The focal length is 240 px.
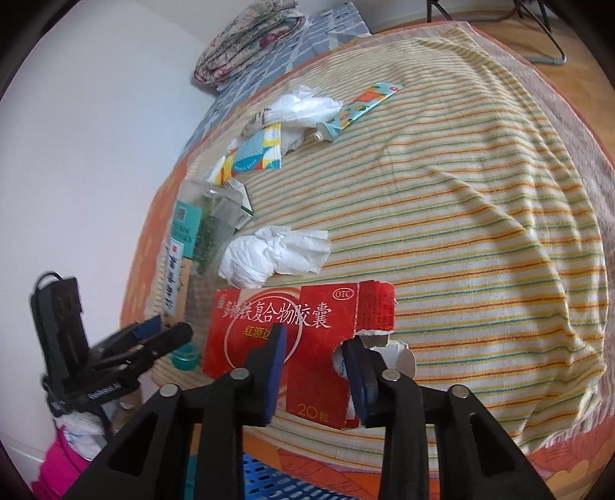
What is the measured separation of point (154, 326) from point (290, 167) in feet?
0.725

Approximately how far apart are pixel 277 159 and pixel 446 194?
12.6 centimetres

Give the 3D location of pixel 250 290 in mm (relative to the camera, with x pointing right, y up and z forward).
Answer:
(-41, -16, 162)

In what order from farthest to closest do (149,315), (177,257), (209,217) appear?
(149,315) > (209,217) > (177,257)

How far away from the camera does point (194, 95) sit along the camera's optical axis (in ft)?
3.300

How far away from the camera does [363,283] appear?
112 mm

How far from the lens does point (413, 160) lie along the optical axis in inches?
5.77

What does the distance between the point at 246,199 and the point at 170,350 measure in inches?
6.60

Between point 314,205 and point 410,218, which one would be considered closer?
point 410,218

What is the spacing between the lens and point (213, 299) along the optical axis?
23.0 cm

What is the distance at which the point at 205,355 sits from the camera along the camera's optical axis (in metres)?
0.170

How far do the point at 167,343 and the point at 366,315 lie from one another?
15.7 centimetres

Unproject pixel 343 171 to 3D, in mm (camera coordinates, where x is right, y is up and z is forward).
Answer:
(28, 79, 181)

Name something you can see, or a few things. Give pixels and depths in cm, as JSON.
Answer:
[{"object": "red medicine box", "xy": [291, 346], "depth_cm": 12.2}]

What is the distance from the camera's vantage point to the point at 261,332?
0.141 m

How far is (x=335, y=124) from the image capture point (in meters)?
0.188

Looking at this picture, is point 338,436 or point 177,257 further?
point 177,257

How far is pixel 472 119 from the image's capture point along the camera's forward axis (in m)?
0.123
